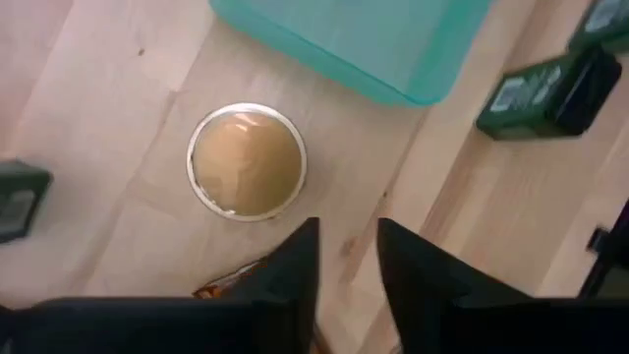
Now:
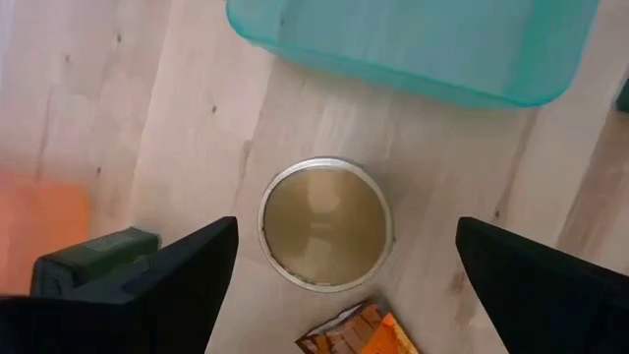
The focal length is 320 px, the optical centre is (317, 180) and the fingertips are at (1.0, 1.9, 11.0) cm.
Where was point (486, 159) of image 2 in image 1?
[382, 148]
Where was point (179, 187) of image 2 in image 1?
[84, 125]
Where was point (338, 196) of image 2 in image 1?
[265, 138]
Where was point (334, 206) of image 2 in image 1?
[261, 146]
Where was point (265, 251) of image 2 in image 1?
[190, 177]
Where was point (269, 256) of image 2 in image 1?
[193, 182]
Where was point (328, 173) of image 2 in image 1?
[260, 117]
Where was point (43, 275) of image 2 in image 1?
out of view
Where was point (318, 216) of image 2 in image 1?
[245, 153]
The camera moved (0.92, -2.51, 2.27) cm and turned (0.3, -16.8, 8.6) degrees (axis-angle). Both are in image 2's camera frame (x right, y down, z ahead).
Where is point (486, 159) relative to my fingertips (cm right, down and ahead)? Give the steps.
Match in image 1: (382, 148)
Lens distortion: small
Without the rotation = (382, 148) rotated by (-0.3, 16.8, -8.6) degrees = (482, 128)
Parallax in y = 128 − 159 = -31 px
Pixels from centre = 128 − 180 = -52 px
Depth = (focal length × move down − pixels from centre × move ahead) / parallax = (320 × (-2.51) − (-52) × 2.27) / (-31) = (-803.2 − (-118.04)) / (-31) = -685.16 / (-31) = 22.1 cm
Right of the camera = (x − centre x) × depth / focal length = (486 − 317) × 22.1 / 320 = 11.7 cm
Down from the camera = (y − centre y) × depth / focal length = (159 − 180) × 22.1 / 320 = -1.5 cm
From the fingertips = (right, down, depth) − fingertips = (11.7, -1.5, 22.1) − (1.0, 1.9, 11.0) = (10.7, -3.4, 11.1) cm
Between the fingers? no
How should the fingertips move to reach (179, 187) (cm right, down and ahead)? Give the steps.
Match in image 1: (84, 125)
Lens distortion: small
Without the rotation = (84, 125) rotated by (-0.3, 16.8, -8.6) degrees = (201, 158)
Parallax in y = 158 − 187 = -29 px
Pixels from centre = 158 − 180 = -22 px
Depth = (focal length × move down − pixels from centre × move ahead) / parallax = (320 × (-2.51) − (-22) × 2.27) / (-29) = (-803.2 − (-49.94)) / (-29) = -753.26 / (-29) = 26.0 cm
Right of the camera = (x − centre x) × depth / focal length = (179 − 317) × 26.0 / 320 = -11.2 cm
Down from the camera = (y − centre y) × depth / focal length = (187 − 180) × 26.0 / 320 = 0.6 cm
From the fingertips = (right, down, depth) − fingertips = (-11.2, 0.6, 26.0) − (1.0, 1.9, 11.0) = (-12.2, -1.3, 15.0) cm
Between the fingers? no
